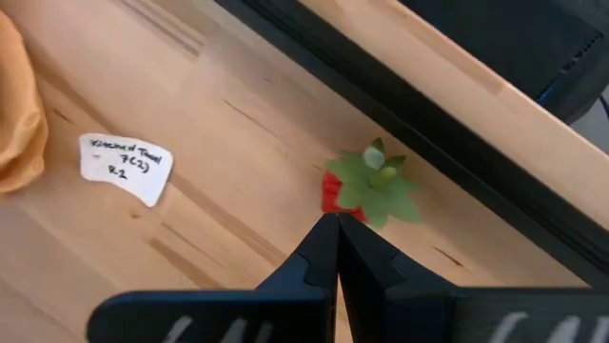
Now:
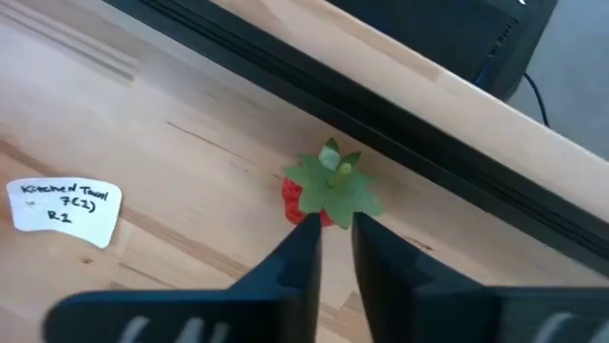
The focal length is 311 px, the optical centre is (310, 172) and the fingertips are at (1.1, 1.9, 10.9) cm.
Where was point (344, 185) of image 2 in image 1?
[385, 187]
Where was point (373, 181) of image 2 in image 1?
[413, 187]
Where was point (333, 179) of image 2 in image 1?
[375, 179]
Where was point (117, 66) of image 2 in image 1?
[185, 40]
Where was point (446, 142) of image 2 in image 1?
[495, 158]
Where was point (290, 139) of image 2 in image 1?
[337, 133]
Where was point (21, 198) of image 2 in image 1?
[89, 150]
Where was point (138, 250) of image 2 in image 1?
[179, 214]
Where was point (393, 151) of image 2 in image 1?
[436, 158]
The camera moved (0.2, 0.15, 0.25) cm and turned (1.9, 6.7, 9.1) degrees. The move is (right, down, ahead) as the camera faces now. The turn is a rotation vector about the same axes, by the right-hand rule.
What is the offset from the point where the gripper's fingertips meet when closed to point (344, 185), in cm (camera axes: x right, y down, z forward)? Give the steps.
Match in image 1: (385, 187)
Lens distortion: small
With the camera's turn undone = (385, 187) rotated by (-1.9, -6.7, -9.1) degrees = (350, 188)
Shift in x = 350 − 344 = 6 px, too small to triangulate
Estimated depth ≈ 12.8 cm
Right of the camera = (x − centre x) × depth / focal length = (344 − 310) × 12.8 / 311 = 1.4 cm
Down from the camera = (y − centre y) × depth / focal length = (185 − 172) × 12.8 / 311 = 0.5 cm
Offset = (right, down, depth) − fingertips = (1.4, 0.5, 12.8) − (1.1, 1.9, 10.9) = (0.3, -1.4, 1.9) cm
Between the fingers? no
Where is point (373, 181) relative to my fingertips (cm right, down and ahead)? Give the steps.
Match in image 1: (413, 187)
Lens distortion: small
With the camera's turn undone = (413, 187) rotated by (-1.9, -6.7, -9.1) degrees = (376, 184)
Shift in x = 376 − 373 = 3 px, too small to triangulate
Estimated depth ≈ 13.5 cm
Right of the camera = (x − centre x) × depth / focal length = (373 − 310) × 13.5 / 311 = 2.7 cm
Down from the camera = (y − centre y) × depth / focal length = (181 − 172) × 13.5 / 311 = 0.4 cm
Offset = (right, down, depth) − fingertips = (2.7, 0.4, 13.5) − (1.1, 1.9, 10.9) = (1.6, -1.5, 2.6) cm
Between the fingers? no
